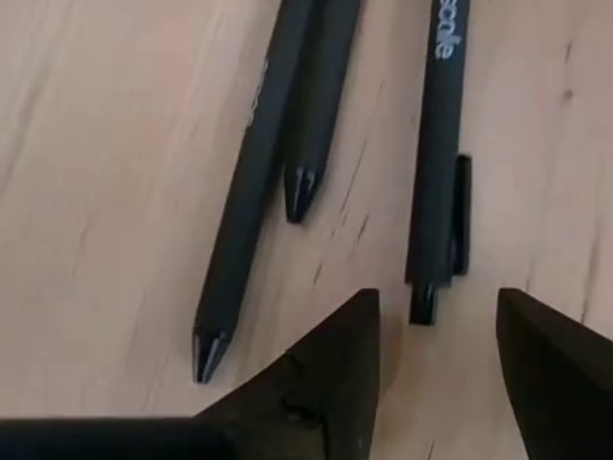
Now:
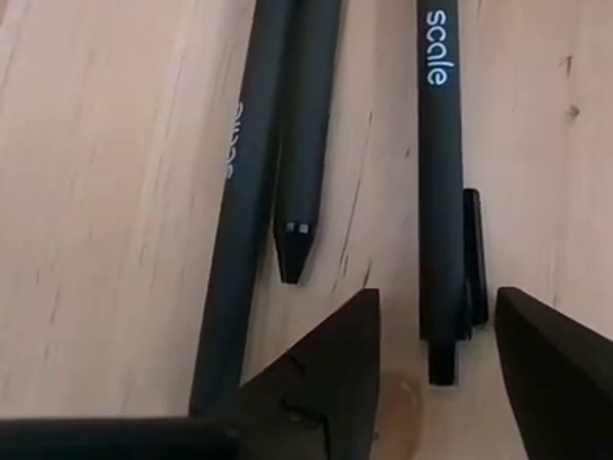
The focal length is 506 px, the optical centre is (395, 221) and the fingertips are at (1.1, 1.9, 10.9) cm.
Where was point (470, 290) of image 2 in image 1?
[454, 245]
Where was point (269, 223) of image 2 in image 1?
[281, 167]
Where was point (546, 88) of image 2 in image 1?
[546, 71]
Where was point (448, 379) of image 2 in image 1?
[426, 320]
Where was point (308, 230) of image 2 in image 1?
[314, 177]
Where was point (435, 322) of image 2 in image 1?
[420, 269]
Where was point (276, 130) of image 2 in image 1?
[297, 83]
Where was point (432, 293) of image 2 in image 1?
[420, 245]
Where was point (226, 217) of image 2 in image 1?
[244, 159]
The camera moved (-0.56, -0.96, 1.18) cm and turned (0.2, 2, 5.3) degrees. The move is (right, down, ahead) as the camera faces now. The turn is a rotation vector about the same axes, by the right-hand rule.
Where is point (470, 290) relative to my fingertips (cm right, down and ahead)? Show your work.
In image 1: (454, 245)
Lens distortion: small
Without the rotation = (454, 245) rotated by (-0.2, -2, -5.3) degrees = (438, 242)
Parallax in y = 242 - 290 = -48 px
Pixels from centre = 242 - 221 = 21 px
Depth = (focal length · move down - pixels from centre · move ahead) / parallax = (506 · (-0.96) - 21 · 1.18) / (-48) = (-485.76 - 24.78) / (-48) = -510.54 / (-48) = 10.6 cm
Right of the camera = (x - centre x) · depth / focal length = (470 - 395) · 10.6 / 506 = 1.6 cm
Down from the camera = (y - centre y) · depth / focal length = (290 - 221) · 10.6 / 506 = 1.4 cm
From the fingertips = (right, down, depth) - fingertips = (1.6, 1.4, 10.6) - (1.1, 1.9, 10.9) = (0.5, -0.5, -0.3) cm
Would closing now pinch that exact spot? yes
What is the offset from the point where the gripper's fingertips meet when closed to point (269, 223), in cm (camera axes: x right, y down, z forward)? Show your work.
In image 1: (281, 167)
Lens distortion: small
Without the rotation = (281, 167) rotated by (-0.2, -2, -5.3) degrees = (258, 180)
Parallax in y = 180 - 223 = -43 px
Pixels from centre = 180 - 221 = -41 px
Depth = (focal length · move down - pixels from centre · move ahead) / parallax = (506 · (-0.96) - (-41) · 1.18) / (-43) = (-485.76 - (-48.38)) / (-43) = -437.38 / (-43) = 10.2 cm
Right of the camera = (x - centre x) · depth / focal length = (269 - 395) · 10.2 / 506 = -2.5 cm
Down from the camera = (y - centre y) · depth / focal length = (223 - 221) · 10.2 / 506 = 0.0 cm
From the fingertips = (right, down, depth) - fingertips = (-2.5, 0.0, 10.2) - (1.1, 1.9, 10.9) = (-3.6, -1.9, -0.7) cm
Would closing now pinch that exact spot? no
